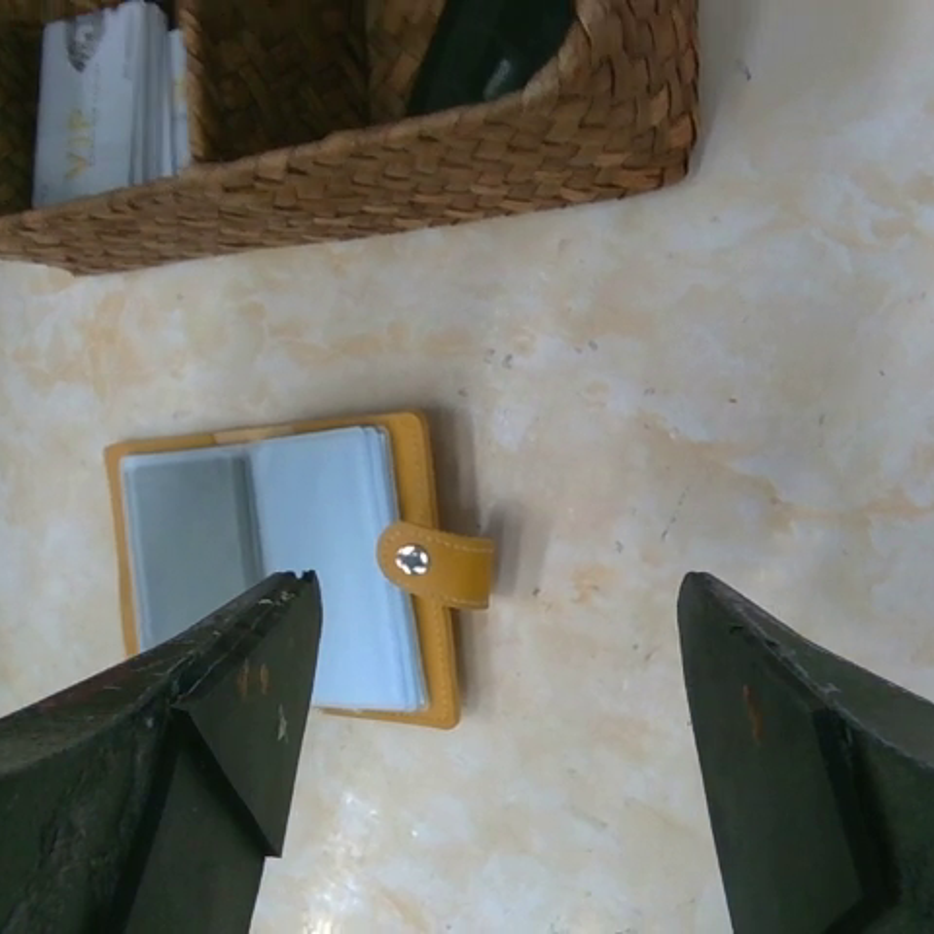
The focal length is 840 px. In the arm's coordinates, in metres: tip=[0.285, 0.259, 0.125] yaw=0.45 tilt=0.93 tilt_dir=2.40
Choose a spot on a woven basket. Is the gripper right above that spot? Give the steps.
Woven basket: pixel (316, 170)
Going straight down, the gripper lands at: (663, 532)
Offset right in the image ≈ -0.066 m
Offset up in the image ≈ 0.093 m
Image right, in the arm's axes = (cos(yaw), sin(yaw)) = (cos(0.45), sin(0.45)) = (0.900, 0.435)
Image up, in the arm's axes = (-sin(yaw), cos(yaw)) = (-0.435, 0.900)
Move = offset right · image right + offset up · image up = -0.066 · (0.900, 0.435) + 0.093 · (-0.435, 0.900) = (-0.100, 0.055) m
New position = tip + move = (0.285, 0.259) + (-0.100, 0.055) = (0.185, 0.314) m
Length of the move = √((-0.100)² + 0.055²) = 0.114 m
Lined up (within 0.02 m)? 0.114 ≥ 0.02, so no
